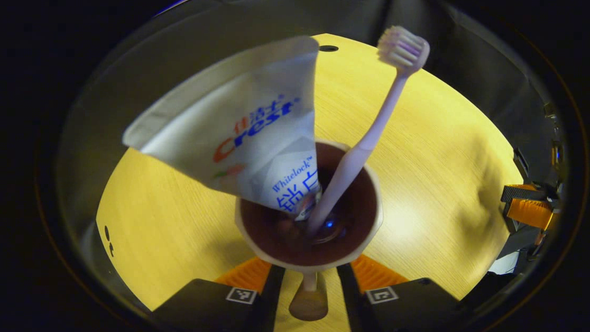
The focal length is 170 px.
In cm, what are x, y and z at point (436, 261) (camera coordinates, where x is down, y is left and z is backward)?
(14.1, -18.3, -12.7)

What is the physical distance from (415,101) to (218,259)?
0.422 metres

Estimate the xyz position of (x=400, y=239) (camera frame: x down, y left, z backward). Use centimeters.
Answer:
(9.7, -12.3, -15.2)

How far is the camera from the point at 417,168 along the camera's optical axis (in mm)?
184

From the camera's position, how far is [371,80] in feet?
0.848

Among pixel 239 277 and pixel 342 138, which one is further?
pixel 342 138

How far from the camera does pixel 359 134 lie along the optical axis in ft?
0.704

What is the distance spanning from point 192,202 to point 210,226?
5.2cm

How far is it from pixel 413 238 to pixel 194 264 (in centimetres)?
29.7

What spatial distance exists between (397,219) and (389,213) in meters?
0.013

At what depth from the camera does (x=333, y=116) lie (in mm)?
231

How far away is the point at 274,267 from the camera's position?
0.318 feet

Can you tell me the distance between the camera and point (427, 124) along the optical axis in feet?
0.684

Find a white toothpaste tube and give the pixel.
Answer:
(237, 134)

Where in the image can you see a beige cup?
[309,229]

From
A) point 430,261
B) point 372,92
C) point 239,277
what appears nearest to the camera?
point 239,277

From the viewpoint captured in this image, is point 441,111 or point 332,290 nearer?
point 332,290

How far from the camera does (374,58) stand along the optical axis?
0.293 metres

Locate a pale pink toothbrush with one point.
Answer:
(375, 129)

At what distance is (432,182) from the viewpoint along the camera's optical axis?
17.3cm
